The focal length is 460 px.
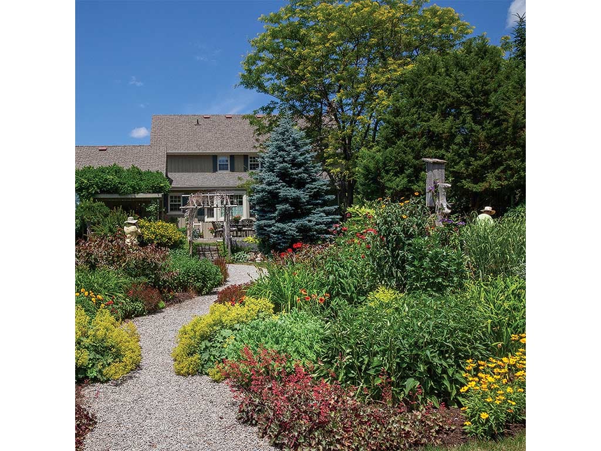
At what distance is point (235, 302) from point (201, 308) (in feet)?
5.55

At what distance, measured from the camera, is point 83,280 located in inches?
299

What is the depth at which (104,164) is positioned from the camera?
967 inches

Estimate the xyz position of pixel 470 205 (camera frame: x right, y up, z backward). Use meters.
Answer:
(5.43, 0.65, -14.83)

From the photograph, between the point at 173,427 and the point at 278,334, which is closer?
the point at 173,427

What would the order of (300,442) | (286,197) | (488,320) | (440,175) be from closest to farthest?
(300,442), (488,320), (440,175), (286,197)

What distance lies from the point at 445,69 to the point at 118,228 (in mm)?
11789

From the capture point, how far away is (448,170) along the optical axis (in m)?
14.2

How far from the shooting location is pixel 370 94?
715 inches

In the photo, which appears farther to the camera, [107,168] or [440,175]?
[107,168]

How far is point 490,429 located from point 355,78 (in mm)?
16052

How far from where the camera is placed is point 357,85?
17844 mm

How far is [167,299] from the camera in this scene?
356 inches

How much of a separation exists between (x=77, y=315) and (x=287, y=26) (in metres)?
16.2

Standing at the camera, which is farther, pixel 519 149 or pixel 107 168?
pixel 107 168

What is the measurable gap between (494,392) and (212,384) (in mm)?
2815

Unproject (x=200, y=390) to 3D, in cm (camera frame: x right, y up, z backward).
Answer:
(-104, -172, -484)

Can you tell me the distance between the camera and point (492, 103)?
45.1 ft

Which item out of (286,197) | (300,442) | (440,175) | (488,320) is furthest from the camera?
(286,197)

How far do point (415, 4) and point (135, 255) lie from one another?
1577 centimetres

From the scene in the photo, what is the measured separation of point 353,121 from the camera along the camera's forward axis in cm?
1884

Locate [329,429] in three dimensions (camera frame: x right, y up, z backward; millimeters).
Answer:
(222, -1557, -3543)

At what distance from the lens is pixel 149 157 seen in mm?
25578
